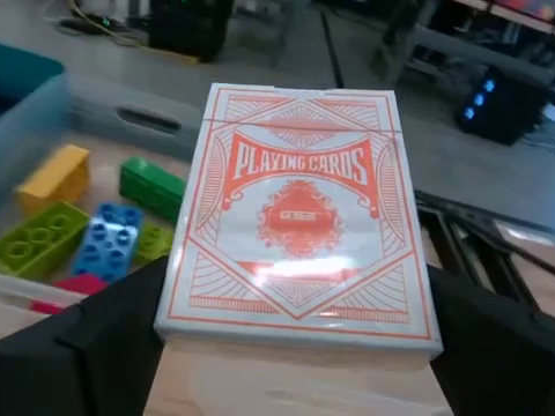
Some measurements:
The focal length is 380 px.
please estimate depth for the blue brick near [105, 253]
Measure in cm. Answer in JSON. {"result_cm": 24.9}
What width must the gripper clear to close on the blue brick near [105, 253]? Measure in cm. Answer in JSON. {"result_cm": 3.4}
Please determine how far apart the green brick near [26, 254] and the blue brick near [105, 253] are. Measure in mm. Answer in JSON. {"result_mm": 47}
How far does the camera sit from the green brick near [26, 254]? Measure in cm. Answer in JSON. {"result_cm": 23.6}
